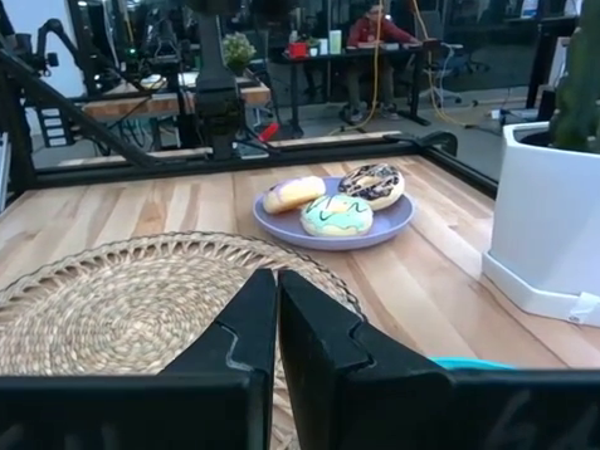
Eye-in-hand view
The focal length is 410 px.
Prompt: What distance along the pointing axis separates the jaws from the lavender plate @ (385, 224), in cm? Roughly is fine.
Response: approximately 36 centimetres

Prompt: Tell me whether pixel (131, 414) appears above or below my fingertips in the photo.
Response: below

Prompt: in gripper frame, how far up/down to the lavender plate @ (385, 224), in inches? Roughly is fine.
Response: 5 inches down

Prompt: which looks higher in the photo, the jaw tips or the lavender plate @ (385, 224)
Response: the lavender plate @ (385, 224)

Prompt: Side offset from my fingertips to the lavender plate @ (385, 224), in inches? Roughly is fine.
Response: 6 inches right

